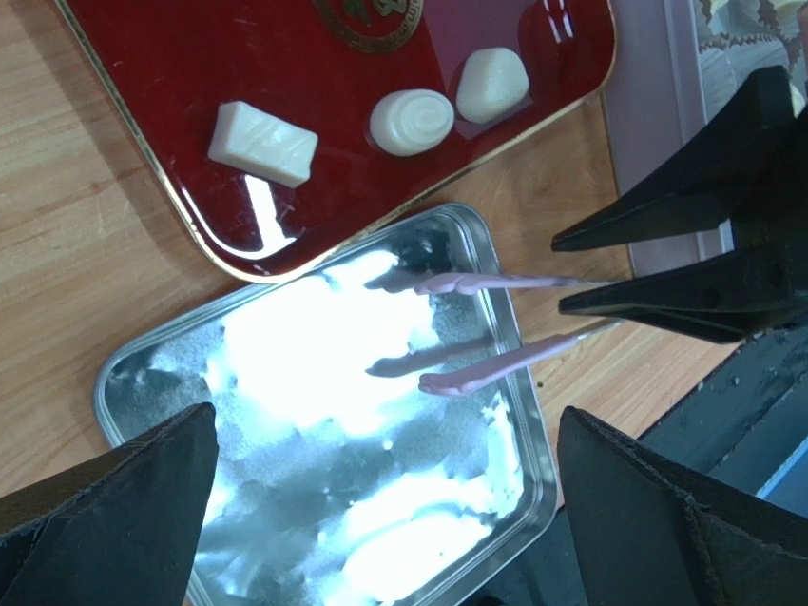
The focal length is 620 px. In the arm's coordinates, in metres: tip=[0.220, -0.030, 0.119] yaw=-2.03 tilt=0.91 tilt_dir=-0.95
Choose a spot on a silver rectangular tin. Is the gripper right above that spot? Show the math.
Silver rectangular tin: at (384, 498)
Going straight down, the gripper lands at: (245, 370)
Error right in the picture ≈ 0.066 m
Error up in the picture ≈ -0.066 m
Picture right, in the arm's axes = (cos(yaw), sin(yaw)) = (cos(-2.03), sin(-2.03)) = (-0.443, -0.896)
Picture up, in the arm's axes = (-sin(yaw), cos(yaw)) = (0.896, -0.443)
Move = error right × picture right + error up × picture up = 0.066 × (-0.443, -0.896) + (-0.066) × (0.896, -0.443) = (-0.088, -0.030) m
Goal = tip + move = (0.220, -0.030) + (-0.088, -0.030) = (0.132, -0.060) m
Distance to move = √((-0.088)² + (-0.030)²) = 0.093 m
Lined up (within 0.02 m)? 0.093 ≥ 0.02, so no
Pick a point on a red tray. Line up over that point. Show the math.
Red tray: at (287, 55)
Going straight down, the gripper lands at: (245, 370)
Error right in the picture ≈ 0.018 m
Error up in the picture ≈ 0.122 m
Picture right, in the arm's axes = (cos(yaw), sin(yaw)) = (cos(-2.03), sin(-2.03)) = (-0.443, -0.896)
Picture up, in the arm's axes = (-sin(yaw), cos(yaw)) = (0.896, -0.443)
Move = error right × picture right + error up × picture up = 0.018 × (-0.443, -0.896) + 0.122 × (0.896, -0.443) = (0.101, -0.070) m
Goal = tip + move = (0.220, -0.030) + (0.101, -0.070) = (0.321, -0.100) m
Distance to move = √(0.101² + (-0.070)²) = 0.123 m
Lined up before the move (within 0.02 m)? 0.123 ≥ 0.02, so no
